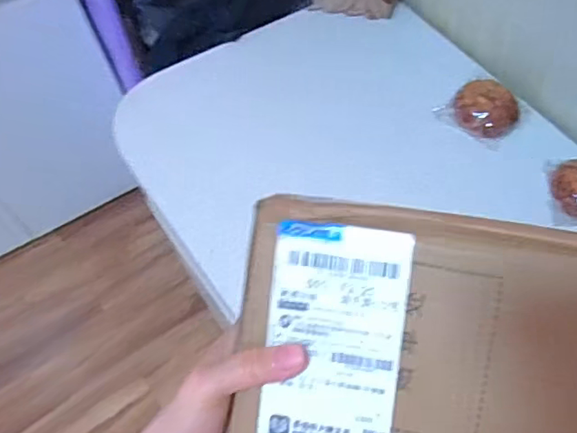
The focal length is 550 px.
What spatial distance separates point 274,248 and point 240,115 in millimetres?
706

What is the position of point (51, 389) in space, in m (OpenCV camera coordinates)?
(-0.589, 0.451, 1.537)

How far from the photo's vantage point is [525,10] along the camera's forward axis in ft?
2.71

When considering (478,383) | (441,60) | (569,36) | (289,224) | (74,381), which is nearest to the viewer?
(478,383)

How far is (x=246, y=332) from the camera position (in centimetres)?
31.9

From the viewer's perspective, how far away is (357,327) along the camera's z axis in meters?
0.30

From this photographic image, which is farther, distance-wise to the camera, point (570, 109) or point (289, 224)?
point (570, 109)

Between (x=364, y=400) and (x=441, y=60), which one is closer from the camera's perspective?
(x=364, y=400)

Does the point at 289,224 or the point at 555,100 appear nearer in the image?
the point at 289,224

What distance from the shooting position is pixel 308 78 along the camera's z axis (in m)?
1.02

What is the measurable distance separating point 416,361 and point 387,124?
2.362ft

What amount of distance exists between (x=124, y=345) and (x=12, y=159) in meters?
0.55

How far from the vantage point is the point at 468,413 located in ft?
0.90

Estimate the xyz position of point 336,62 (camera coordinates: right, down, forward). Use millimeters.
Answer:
(97, -285, 1025)

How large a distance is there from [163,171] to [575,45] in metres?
0.66

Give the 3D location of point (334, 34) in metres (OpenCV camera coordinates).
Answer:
(0.097, -0.345, 1.052)

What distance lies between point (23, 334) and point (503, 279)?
152.2 centimetres

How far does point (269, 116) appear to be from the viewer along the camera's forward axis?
98.9cm

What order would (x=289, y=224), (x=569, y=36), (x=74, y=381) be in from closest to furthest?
1. (x=289, y=224)
2. (x=569, y=36)
3. (x=74, y=381)

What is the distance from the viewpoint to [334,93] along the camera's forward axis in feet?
3.30

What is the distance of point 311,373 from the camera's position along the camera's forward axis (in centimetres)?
30.9

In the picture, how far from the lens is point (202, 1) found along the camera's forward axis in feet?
3.58

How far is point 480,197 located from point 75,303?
1173 millimetres
